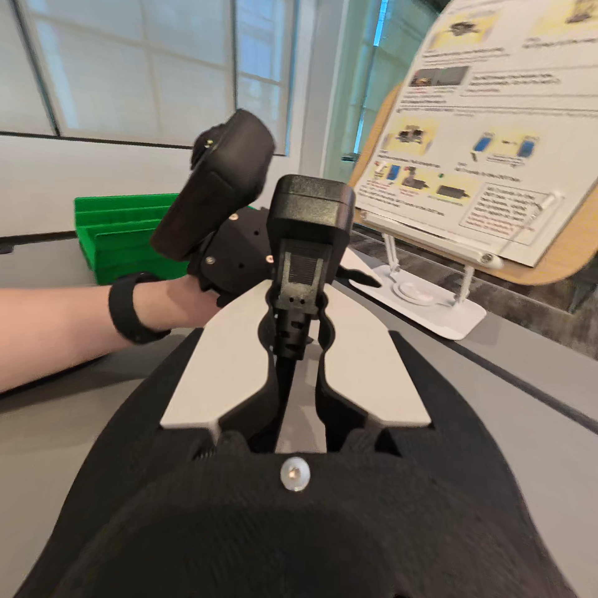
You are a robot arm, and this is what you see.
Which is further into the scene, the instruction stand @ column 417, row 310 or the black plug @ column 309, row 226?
instruction stand
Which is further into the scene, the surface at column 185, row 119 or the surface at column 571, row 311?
surface at column 185, row 119
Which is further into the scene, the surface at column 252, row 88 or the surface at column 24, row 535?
surface at column 252, row 88
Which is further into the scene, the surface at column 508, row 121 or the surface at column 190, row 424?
surface at column 508, row 121
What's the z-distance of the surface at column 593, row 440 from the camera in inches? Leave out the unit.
10.7
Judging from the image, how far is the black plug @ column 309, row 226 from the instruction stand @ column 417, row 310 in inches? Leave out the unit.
15.9
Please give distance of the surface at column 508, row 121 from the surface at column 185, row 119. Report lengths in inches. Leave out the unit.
116.9
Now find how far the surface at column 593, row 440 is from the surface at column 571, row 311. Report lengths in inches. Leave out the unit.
101.8
